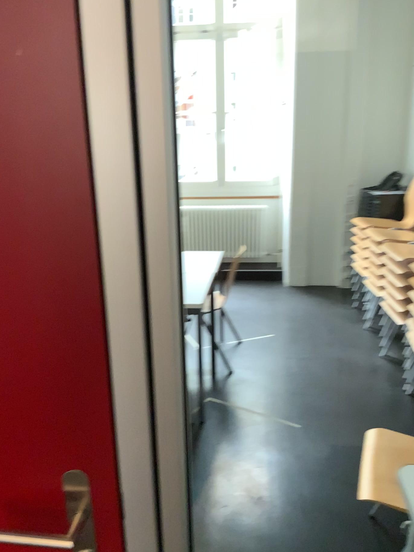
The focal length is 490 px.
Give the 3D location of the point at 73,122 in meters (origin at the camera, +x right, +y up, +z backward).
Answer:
(-0.16, 0.18, -0.57)

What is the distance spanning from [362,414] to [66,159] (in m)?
2.44

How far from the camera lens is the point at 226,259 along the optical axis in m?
1.60

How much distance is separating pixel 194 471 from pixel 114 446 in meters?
1.79

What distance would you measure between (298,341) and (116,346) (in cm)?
176

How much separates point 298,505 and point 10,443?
178cm

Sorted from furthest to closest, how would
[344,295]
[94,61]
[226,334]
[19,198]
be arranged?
[344,295] > [226,334] > [19,198] > [94,61]

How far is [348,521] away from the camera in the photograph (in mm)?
2064

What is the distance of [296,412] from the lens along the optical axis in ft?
9.07

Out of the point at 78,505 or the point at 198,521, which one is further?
the point at 198,521

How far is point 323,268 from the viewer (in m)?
2.28

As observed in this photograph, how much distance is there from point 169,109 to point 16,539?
2.11 feet

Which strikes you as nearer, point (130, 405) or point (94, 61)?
point (94, 61)

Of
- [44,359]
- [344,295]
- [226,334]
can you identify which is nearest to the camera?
[44,359]

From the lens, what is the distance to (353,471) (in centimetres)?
235

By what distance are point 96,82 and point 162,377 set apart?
1.25ft

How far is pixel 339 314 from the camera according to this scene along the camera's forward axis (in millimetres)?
2286

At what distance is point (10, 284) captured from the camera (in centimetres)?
64

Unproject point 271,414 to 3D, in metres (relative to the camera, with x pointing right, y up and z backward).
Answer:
(0.36, -0.78, -2.74)

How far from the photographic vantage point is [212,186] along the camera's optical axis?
161cm

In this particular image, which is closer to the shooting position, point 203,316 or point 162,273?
point 162,273

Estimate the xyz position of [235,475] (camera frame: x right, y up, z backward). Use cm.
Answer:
(14, -97, -235)

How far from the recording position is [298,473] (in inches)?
92.9
